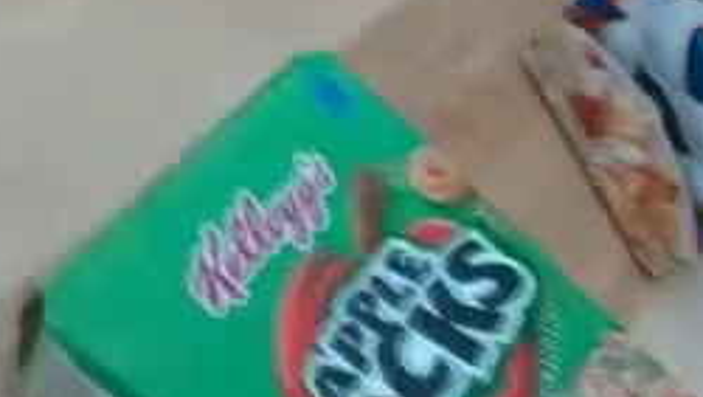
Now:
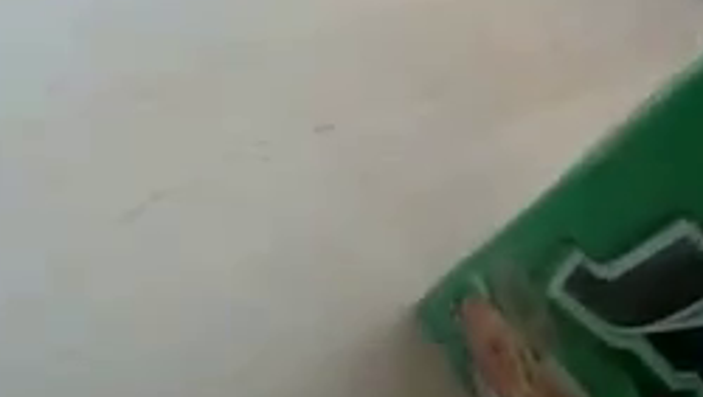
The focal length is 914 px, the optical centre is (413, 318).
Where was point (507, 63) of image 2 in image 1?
out of view
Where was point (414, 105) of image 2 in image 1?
out of view
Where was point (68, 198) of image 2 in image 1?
out of view
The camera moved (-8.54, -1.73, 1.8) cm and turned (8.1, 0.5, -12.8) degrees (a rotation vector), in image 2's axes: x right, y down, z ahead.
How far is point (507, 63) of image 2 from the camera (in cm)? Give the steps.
In image 1: out of view, so can't triangulate
Depth ≈ 17.9 cm
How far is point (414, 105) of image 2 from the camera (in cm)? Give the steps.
In image 1: out of view, so can't triangulate
Depth ≈ 16.1 cm
